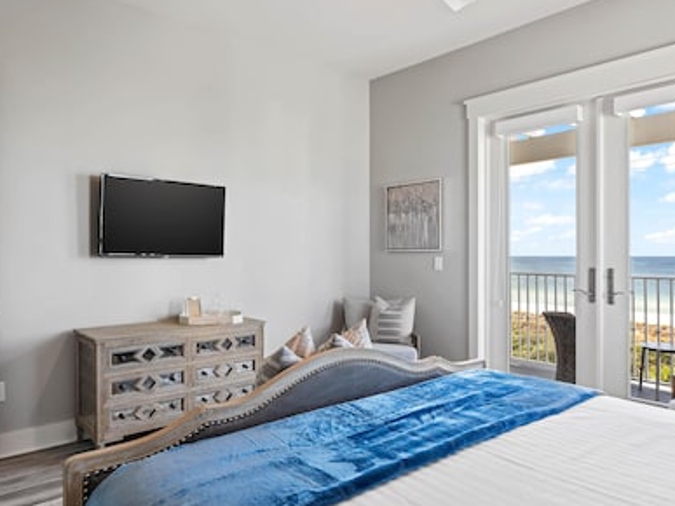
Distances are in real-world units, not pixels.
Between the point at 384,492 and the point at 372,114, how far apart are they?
14.2 ft

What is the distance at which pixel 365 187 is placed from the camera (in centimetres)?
507

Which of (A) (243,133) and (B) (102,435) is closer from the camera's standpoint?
(B) (102,435)

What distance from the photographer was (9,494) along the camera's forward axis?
7.99 feet

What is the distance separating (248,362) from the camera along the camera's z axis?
3.52 metres

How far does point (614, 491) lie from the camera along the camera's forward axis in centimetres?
126

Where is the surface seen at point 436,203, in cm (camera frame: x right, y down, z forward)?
(84, -42, 451)

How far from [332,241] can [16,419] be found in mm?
2852

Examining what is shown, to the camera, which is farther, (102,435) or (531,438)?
(102,435)

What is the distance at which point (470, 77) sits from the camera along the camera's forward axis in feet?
14.2

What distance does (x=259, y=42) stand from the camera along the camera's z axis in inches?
165

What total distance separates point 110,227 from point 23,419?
1.30 meters

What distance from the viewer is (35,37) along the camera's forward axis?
3.07 m

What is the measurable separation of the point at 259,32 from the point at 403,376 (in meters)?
3.02

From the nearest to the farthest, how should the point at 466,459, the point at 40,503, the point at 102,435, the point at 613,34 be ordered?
the point at 466,459 → the point at 40,503 → the point at 102,435 → the point at 613,34

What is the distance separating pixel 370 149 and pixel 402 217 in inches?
31.7

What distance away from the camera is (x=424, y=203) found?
461 cm

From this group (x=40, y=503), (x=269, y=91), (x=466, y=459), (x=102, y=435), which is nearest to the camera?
(x=466, y=459)

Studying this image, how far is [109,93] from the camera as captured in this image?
3.36 metres

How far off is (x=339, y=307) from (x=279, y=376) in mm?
3052

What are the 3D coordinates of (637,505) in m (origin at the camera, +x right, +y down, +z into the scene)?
(0.67, 0.57, 1.19)

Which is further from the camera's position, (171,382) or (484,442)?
(171,382)

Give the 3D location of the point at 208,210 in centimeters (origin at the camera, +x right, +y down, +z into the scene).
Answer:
(-97, -32, 376)
